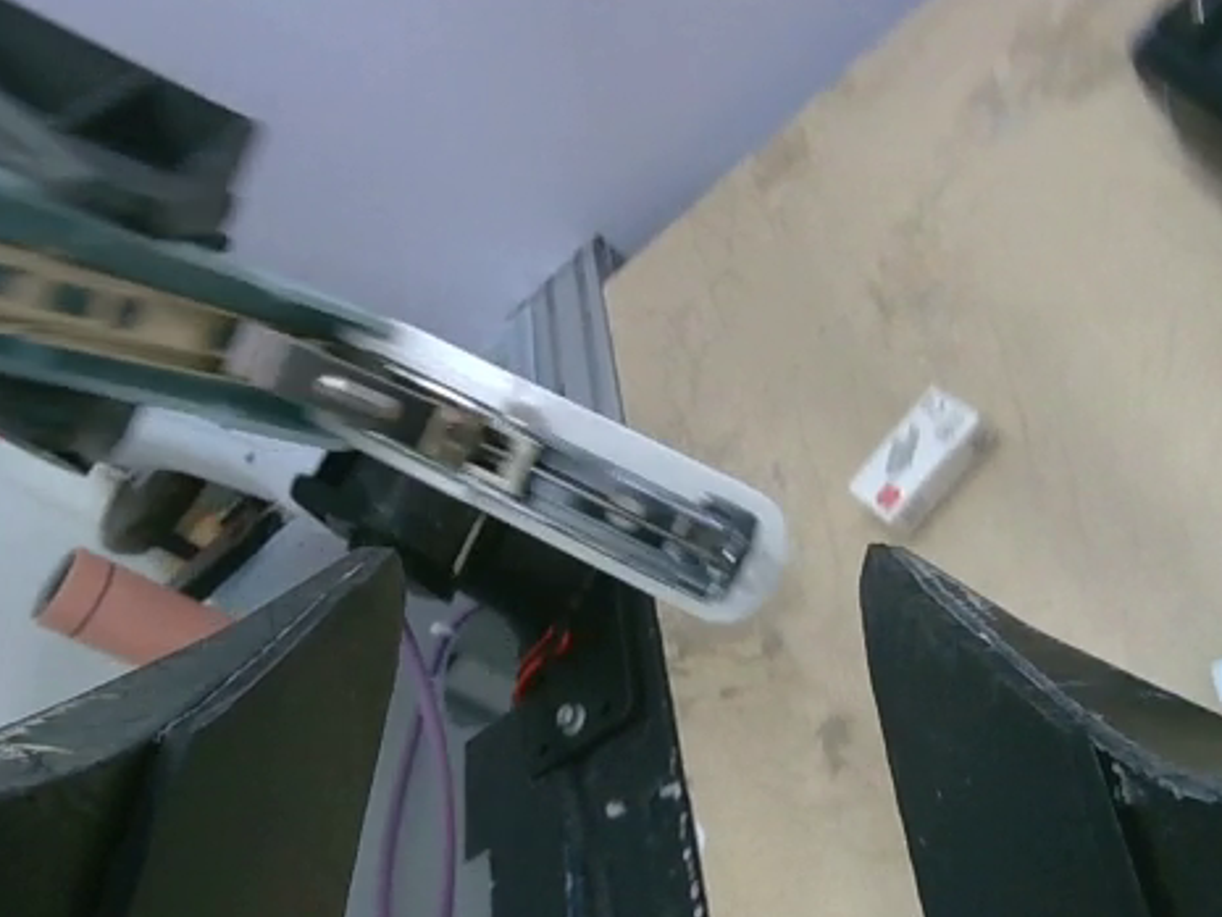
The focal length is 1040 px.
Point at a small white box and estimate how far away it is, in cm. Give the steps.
Location: (939, 440)
Edges: (873, 513), (968, 408)
Apparent span = √((968 − 873)² + (513 − 408)²) = 142 px
Physical span ≈ 5.4 cm
Distance from the camera = focal length × physical span / apparent span = 1040 × 5.4 / 142 = 39.5 cm
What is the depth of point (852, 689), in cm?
38.5
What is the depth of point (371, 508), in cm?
43.5
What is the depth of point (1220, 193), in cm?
38.3
